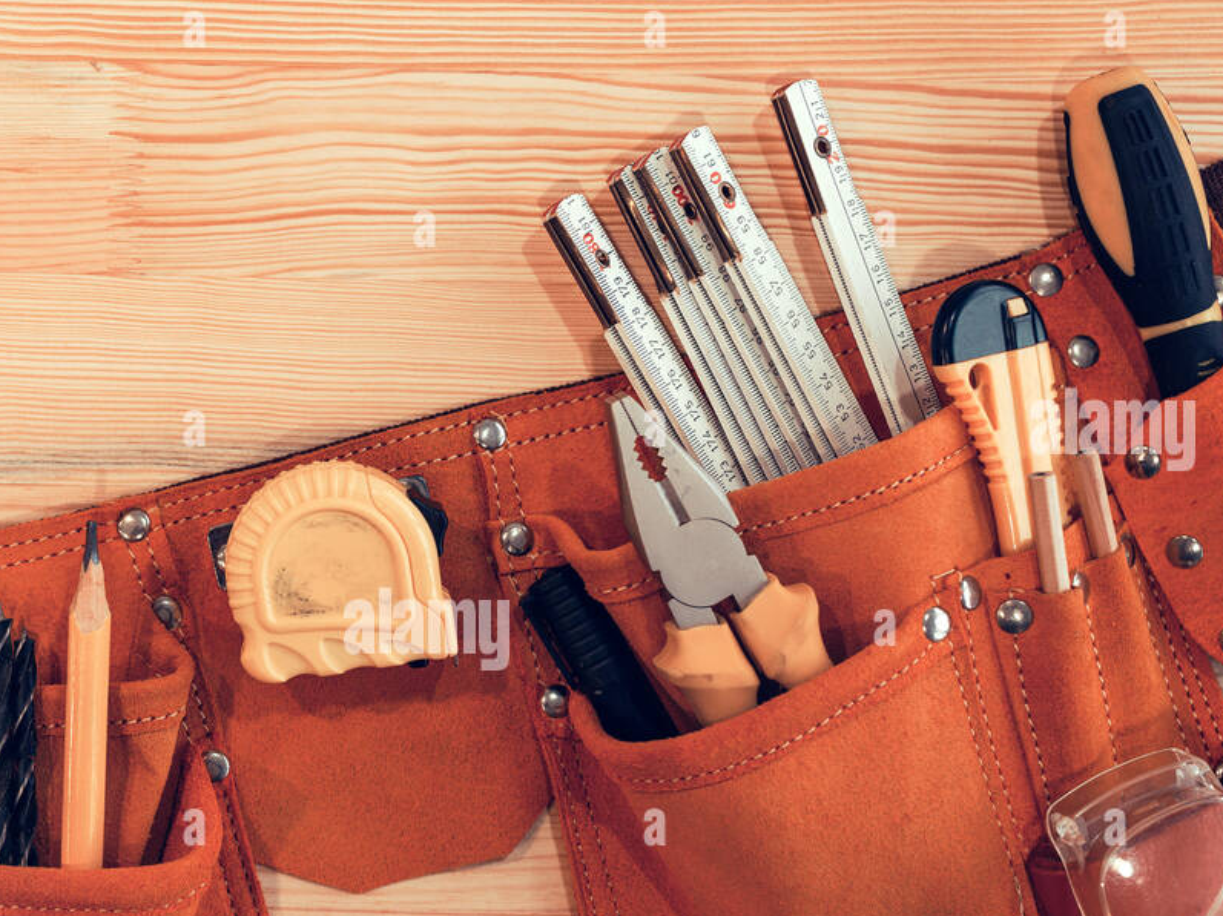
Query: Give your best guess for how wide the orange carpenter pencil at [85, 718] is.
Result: approximately 1.1cm
